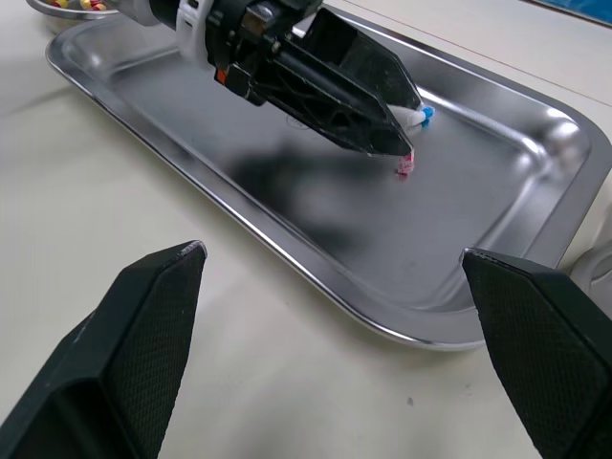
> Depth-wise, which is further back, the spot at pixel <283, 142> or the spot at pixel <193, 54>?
I'd go with the spot at pixel <283, 142>.
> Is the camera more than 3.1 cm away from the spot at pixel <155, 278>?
Yes.
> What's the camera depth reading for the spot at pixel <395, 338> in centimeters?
12 cm from the camera.
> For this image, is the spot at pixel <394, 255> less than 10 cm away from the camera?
No.
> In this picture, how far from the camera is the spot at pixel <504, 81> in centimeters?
24 cm, roughly.
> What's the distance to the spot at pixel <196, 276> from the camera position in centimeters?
Approximately 10 cm.
